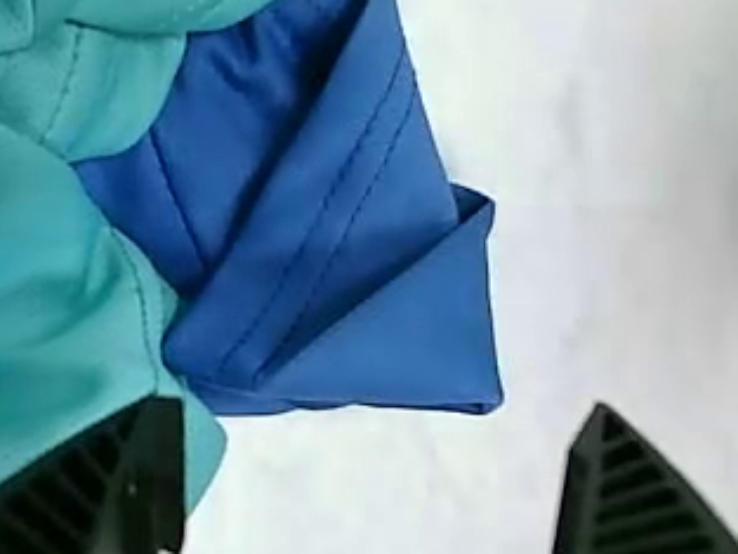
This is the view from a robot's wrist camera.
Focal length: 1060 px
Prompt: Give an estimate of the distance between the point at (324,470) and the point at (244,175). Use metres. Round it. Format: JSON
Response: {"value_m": 0.07}

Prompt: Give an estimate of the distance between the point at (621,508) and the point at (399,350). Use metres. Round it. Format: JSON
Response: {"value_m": 0.08}

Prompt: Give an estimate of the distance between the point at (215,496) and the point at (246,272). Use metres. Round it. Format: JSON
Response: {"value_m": 0.06}

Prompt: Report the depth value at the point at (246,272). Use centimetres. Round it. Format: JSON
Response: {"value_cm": 19}

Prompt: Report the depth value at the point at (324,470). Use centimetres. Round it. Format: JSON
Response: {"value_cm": 23}

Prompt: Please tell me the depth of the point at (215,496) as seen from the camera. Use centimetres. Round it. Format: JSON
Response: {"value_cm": 23}

